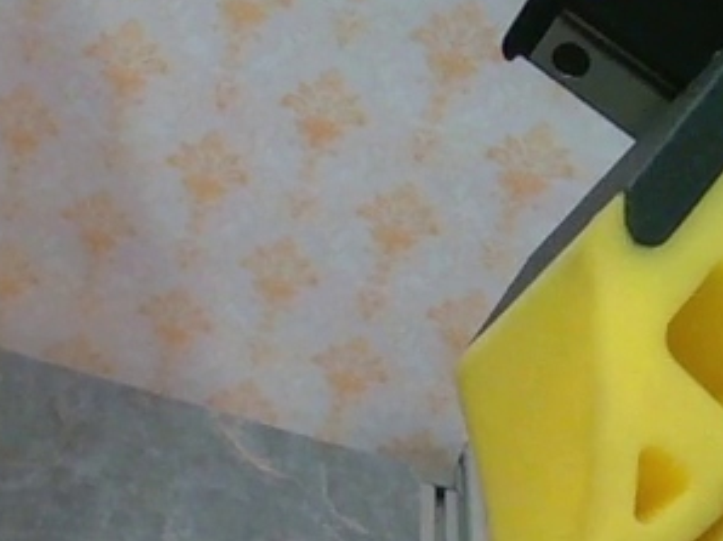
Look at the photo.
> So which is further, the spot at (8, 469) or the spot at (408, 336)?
spot at (408, 336)
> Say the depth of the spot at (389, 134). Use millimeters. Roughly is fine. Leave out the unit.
680
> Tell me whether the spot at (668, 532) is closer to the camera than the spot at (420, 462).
yes
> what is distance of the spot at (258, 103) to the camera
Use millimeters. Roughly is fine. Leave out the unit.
676
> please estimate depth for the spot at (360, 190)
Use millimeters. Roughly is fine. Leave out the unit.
695
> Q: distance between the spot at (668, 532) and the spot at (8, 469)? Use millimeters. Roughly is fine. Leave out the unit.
553
